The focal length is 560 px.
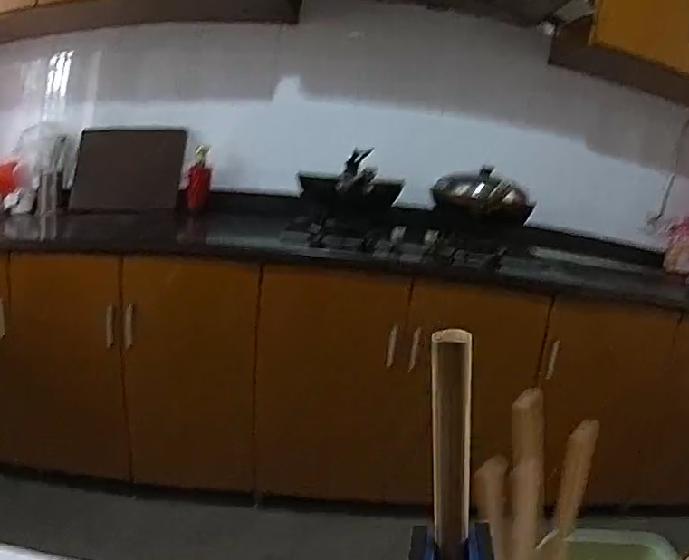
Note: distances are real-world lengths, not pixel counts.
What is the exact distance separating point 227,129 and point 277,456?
3.656 feet

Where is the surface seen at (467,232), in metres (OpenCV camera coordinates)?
(0.364, -0.149, 1.659)

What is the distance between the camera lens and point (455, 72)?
185.6 centimetres

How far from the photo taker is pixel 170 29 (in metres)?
1.838

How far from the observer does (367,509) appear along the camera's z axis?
1.589 meters

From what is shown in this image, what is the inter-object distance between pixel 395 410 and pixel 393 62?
3.877ft

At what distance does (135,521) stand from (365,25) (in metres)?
1.733

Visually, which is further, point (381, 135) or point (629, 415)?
point (381, 135)

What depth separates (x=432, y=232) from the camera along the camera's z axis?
163.3cm

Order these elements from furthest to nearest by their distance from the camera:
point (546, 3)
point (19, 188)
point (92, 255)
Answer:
point (19, 188) → point (546, 3) → point (92, 255)

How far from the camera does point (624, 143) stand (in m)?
1.885

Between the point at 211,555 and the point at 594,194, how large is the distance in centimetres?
176.0

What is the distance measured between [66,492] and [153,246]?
2.682 feet

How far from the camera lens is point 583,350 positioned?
144.1cm

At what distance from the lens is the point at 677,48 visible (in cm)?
146.1

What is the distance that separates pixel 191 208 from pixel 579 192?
4.512 feet

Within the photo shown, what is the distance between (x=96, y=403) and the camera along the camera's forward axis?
1.470m

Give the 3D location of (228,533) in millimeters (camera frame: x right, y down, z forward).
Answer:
(-345, 678, 1419)

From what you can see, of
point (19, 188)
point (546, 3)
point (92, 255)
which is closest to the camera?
point (92, 255)

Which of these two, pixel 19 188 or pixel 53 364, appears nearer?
pixel 53 364

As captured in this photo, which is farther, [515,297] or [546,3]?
[546,3]

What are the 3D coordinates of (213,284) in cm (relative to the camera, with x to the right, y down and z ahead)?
(-33.6, 0.1, 141.0)

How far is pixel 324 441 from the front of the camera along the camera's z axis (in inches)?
58.77
